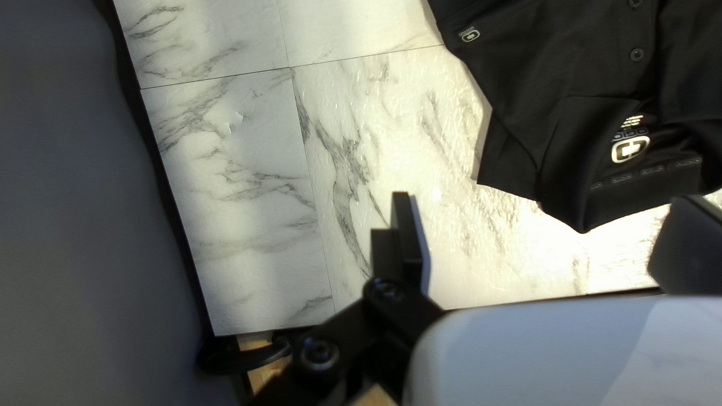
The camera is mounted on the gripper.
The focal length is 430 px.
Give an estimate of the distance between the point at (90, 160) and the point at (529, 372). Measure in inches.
approx 16.5 inches
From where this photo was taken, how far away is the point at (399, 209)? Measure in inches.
Around 5.1 inches.
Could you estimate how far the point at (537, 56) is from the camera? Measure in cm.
41.3 centimeters or so.
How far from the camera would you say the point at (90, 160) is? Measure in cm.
About 38.1 centimeters from the camera.
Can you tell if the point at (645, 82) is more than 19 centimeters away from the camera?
yes
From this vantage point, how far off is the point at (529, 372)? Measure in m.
0.065 meters or so.
